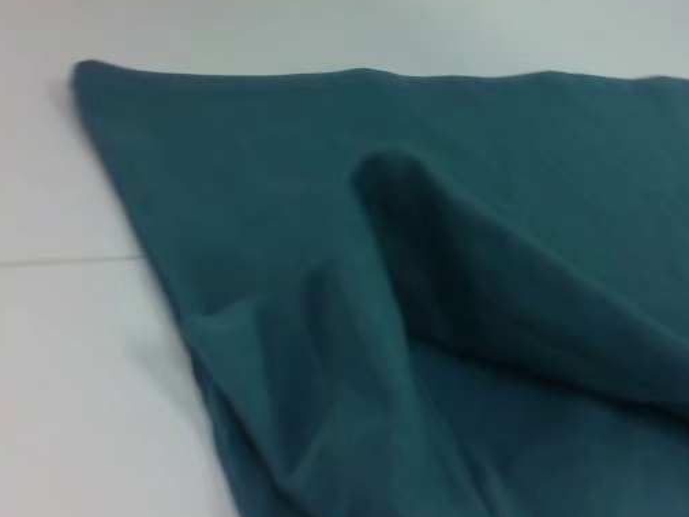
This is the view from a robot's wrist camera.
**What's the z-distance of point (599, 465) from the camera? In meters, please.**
0.294 m

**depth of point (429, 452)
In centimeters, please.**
28.2 cm

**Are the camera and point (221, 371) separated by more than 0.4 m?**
no

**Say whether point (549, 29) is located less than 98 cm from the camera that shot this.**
yes

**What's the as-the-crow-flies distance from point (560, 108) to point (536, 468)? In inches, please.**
12.6 in

